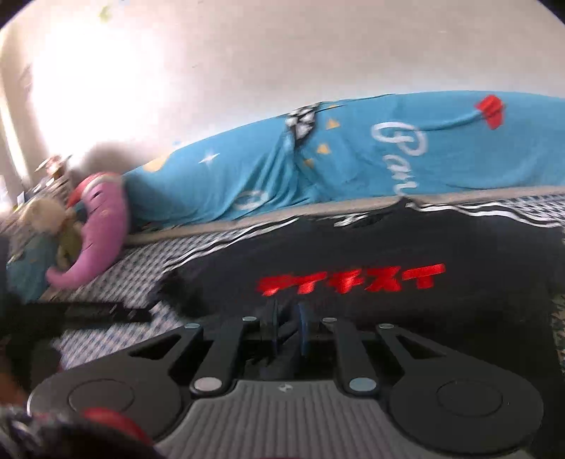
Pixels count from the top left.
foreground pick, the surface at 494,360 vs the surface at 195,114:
surface at 494,360
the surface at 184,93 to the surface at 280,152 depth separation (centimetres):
7.8
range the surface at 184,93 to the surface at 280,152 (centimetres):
31.6
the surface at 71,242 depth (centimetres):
54.1
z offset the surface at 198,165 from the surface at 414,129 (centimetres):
16.6
